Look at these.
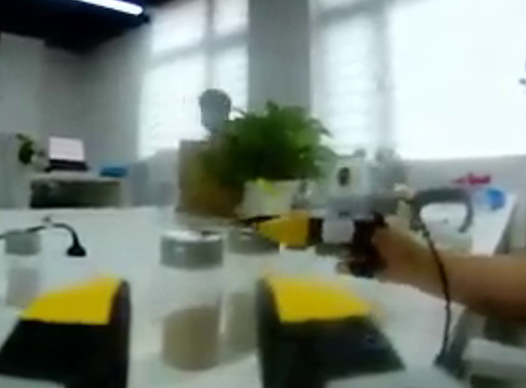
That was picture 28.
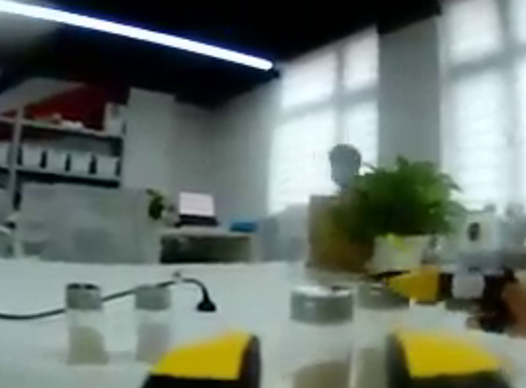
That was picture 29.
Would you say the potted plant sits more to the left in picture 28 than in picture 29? yes
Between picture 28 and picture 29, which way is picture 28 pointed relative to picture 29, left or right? right
